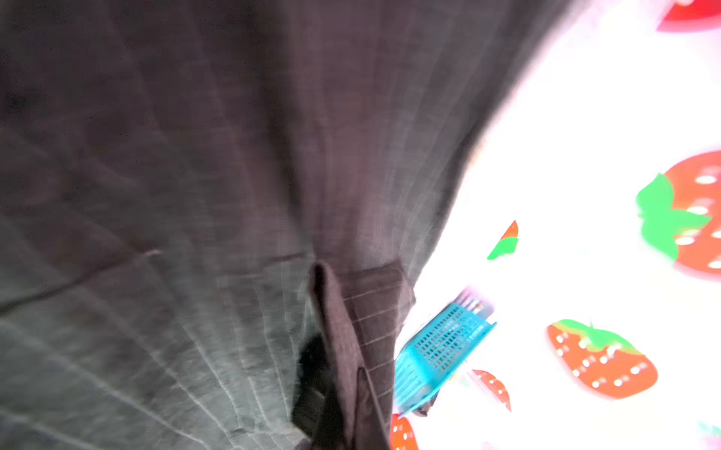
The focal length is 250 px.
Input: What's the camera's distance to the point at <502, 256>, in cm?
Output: 57.6
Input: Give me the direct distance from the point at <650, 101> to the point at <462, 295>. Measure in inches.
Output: 20.7
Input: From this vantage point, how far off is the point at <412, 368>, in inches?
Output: 23.1
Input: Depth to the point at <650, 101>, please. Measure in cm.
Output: 31.7
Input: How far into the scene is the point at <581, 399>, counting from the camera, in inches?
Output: 22.5
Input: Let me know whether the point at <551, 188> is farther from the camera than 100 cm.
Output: no
